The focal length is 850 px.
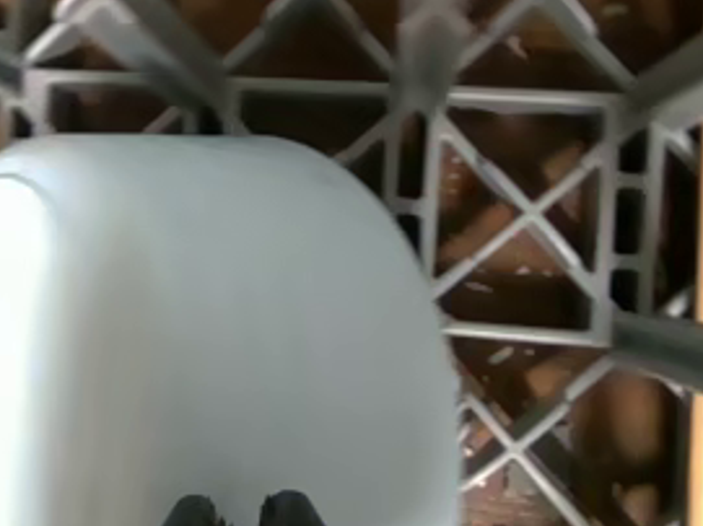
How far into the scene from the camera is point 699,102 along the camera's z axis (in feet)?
0.559

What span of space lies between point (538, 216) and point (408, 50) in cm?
6.7

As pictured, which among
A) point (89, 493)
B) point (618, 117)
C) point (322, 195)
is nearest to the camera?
point (89, 493)

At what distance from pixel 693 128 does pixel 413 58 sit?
0.083m

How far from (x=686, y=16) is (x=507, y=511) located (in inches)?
4.94

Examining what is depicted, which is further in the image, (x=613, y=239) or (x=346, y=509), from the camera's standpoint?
(x=613, y=239)

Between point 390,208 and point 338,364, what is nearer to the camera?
point 338,364

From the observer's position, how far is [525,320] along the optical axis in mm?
208

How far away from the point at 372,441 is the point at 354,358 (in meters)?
0.012

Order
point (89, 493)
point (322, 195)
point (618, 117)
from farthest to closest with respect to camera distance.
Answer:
1. point (618, 117)
2. point (322, 195)
3. point (89, 493)

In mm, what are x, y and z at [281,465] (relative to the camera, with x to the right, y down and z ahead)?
(-9, 26, 109)

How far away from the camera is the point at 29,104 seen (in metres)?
0.205

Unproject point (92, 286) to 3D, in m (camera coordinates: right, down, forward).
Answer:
(-0.036, 0.003, 0.113)

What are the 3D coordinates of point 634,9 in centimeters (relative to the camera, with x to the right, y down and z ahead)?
(6.6, -6.1, 21.0)

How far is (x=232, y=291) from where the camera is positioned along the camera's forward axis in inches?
4.58

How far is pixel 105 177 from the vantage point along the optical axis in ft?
0.401

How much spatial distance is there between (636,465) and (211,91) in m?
0.134

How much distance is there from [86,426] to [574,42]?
147 mm

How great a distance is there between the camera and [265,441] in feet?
0.359

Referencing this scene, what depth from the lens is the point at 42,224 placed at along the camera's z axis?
11.6 cm

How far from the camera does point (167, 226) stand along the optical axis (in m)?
0.119

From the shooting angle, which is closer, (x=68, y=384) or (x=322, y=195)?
(x=68, y=384)

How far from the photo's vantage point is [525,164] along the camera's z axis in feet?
0.679
